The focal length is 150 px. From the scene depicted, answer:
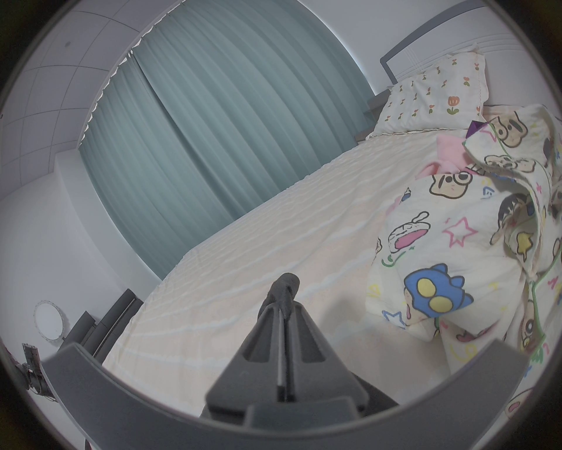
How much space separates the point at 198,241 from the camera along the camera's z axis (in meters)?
1.536

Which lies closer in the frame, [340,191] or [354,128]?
[340,191]

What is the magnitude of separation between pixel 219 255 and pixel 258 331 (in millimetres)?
556

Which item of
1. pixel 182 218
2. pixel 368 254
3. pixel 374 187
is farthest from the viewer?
pixel 182 218

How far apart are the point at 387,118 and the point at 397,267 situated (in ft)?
2.976

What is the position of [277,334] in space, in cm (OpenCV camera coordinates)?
(-0.2, 5.0, 6.1)

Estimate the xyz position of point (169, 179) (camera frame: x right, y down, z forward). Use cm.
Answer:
(-110.7, -44.7, 126.7)

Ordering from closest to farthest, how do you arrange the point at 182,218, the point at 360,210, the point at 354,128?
the point at 360,210
the point at 354,128
the point at 182,218

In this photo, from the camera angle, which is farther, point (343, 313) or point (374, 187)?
point (374, 187)

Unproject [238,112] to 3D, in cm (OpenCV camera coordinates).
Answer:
(-33.8, -89.2, 101.2)

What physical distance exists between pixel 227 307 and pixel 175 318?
22.7 centimetres

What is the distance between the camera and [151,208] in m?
1.401

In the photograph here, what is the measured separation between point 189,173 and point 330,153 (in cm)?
125.6

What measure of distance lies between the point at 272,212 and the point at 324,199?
10.56 inches

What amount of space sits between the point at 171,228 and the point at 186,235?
21.1cm

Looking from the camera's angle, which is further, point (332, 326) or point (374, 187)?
point (374, 187)

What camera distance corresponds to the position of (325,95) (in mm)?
958

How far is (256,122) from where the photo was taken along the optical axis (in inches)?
41.46

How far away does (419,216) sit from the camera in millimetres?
100

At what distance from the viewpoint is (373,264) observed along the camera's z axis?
0.504 ft

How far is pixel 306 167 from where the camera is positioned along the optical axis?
1.199m

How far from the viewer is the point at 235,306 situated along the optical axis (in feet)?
0.820

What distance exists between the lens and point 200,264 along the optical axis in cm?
63.9
